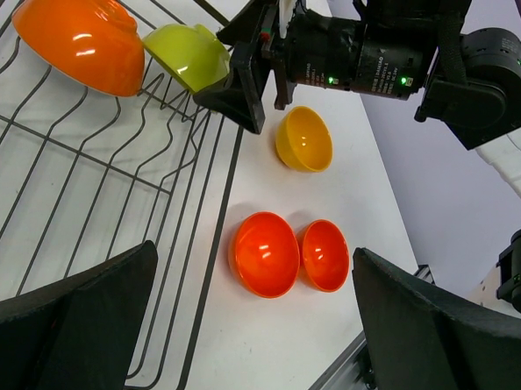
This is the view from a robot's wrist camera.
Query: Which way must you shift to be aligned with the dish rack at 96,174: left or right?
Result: left
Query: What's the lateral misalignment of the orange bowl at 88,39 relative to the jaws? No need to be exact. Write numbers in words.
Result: left: fifteen centimetres
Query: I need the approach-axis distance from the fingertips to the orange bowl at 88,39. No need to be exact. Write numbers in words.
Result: twenty-two centimetres
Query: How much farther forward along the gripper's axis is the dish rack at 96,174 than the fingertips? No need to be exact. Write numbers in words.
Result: nineteen centimetres
